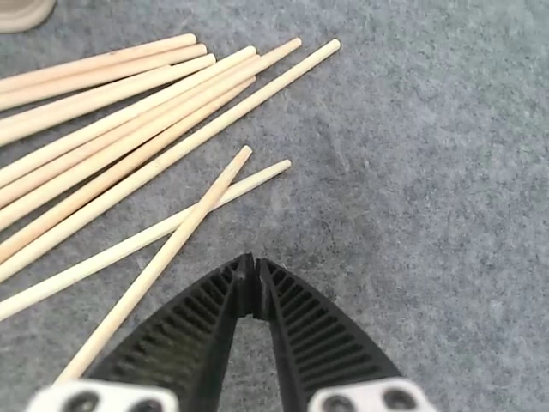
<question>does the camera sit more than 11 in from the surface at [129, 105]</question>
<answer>No.</answer>
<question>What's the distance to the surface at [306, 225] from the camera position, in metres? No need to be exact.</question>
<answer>0.17 m.</answer>
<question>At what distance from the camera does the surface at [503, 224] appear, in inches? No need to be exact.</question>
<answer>8 in.</answer>
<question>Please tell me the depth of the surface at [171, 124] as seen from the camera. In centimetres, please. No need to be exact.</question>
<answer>16 cm.</answer>
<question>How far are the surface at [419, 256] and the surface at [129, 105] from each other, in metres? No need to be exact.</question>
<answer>0.15 m.</answer>
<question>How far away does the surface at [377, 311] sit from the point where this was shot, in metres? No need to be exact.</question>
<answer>0.17 m.</answer>
